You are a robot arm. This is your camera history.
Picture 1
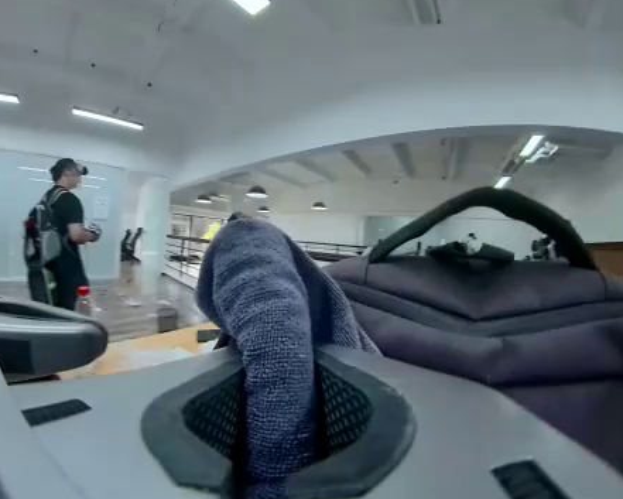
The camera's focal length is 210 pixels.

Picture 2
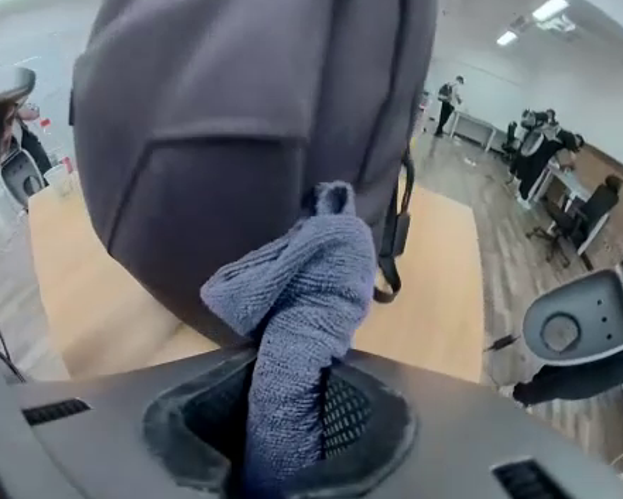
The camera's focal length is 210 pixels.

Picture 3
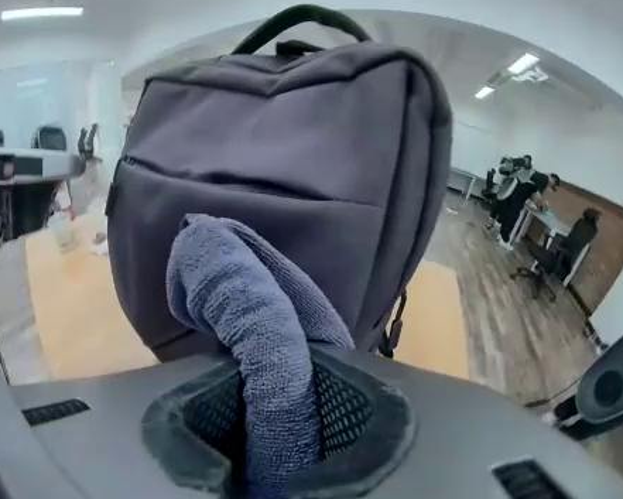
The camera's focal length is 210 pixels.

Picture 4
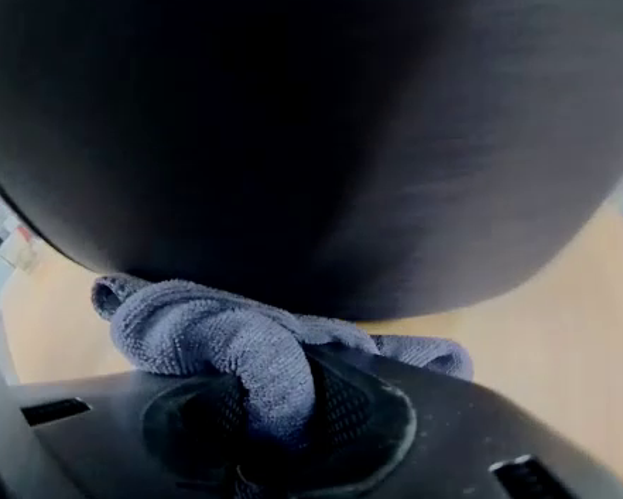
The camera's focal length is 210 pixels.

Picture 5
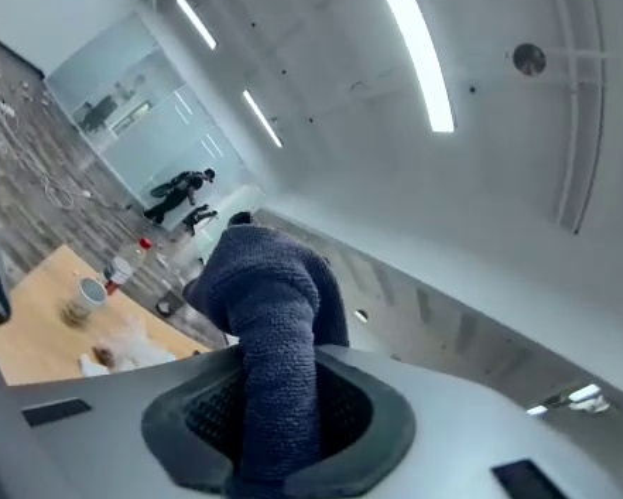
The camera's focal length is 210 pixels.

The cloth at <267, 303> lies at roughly 3.2 inches from the camera.
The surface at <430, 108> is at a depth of 54.3 inches.
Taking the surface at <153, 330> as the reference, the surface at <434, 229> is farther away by 72.6 inches.
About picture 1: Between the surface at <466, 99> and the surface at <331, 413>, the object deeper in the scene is the surface at <466, 99>.
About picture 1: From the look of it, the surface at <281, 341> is 3.1 inches from the camera.
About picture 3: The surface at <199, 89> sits 5.9 inches from the camera.
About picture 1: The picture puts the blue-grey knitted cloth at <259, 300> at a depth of 3.3 inches.
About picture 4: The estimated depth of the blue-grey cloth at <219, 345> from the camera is 3.2 inches.
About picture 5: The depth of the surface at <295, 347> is 3.2 inches.
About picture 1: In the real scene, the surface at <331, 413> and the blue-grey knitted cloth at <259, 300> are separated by 2.2 inches, point to point.
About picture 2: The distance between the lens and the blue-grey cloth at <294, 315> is 3.2 inches.
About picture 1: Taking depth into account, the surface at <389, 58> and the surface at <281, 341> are 107.4 inches apart.
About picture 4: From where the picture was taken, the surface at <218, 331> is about 3.3 inches away.
